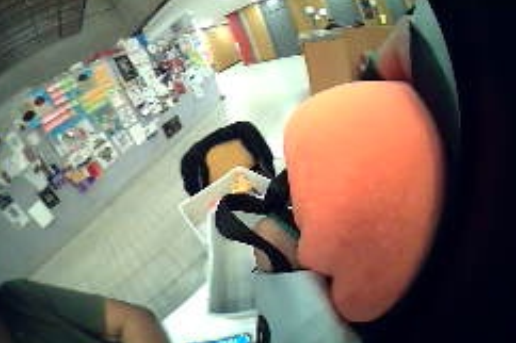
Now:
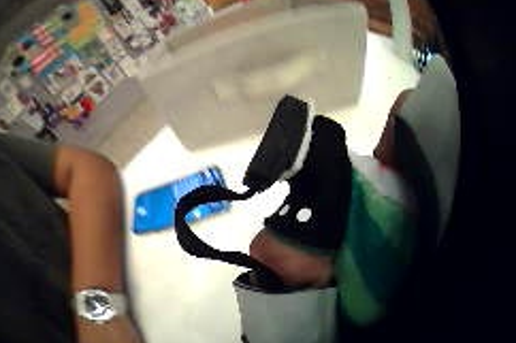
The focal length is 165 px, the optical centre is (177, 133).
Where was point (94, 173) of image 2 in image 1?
[134, 333]
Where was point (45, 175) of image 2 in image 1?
[88, 331]
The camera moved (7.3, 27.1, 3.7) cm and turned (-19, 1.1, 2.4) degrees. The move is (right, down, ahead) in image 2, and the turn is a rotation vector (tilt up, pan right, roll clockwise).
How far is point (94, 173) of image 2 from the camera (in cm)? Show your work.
In image 1: (134, 333)
Lens distortion: too large to triangulate
Estimated depth ≈ 28.0 cm
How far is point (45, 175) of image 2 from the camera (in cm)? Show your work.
In image 1: (88, 331)
Lens distortion: too large to triangulate
Estimated depth ≈ 25.3 cm
